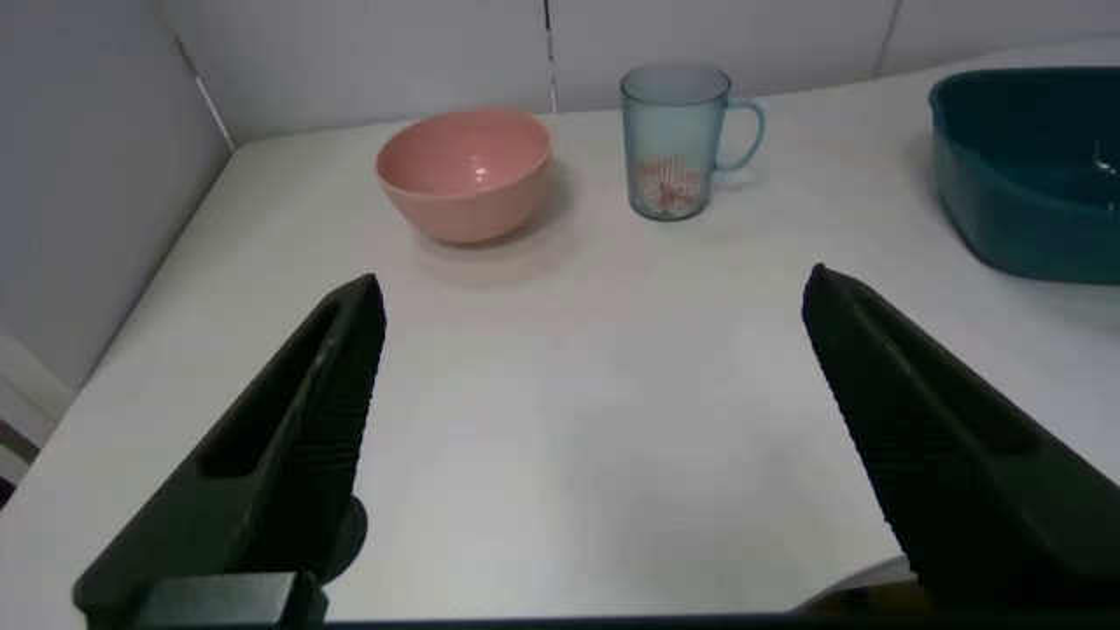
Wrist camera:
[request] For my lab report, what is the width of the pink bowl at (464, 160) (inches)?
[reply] 5.6in
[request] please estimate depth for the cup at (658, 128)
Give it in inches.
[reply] 17.6in
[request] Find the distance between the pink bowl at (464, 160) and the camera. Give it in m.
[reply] 0.517m
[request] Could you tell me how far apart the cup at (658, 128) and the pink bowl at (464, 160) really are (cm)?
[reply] 17.8cm
